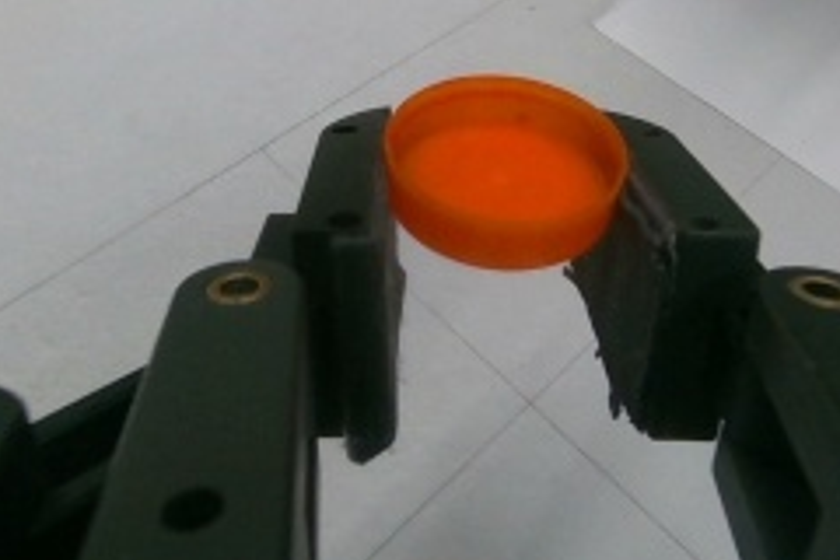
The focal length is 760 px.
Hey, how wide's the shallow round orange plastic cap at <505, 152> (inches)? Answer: approximately 1.2 inches
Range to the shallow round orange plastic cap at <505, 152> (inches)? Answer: approximately 4.3 inches
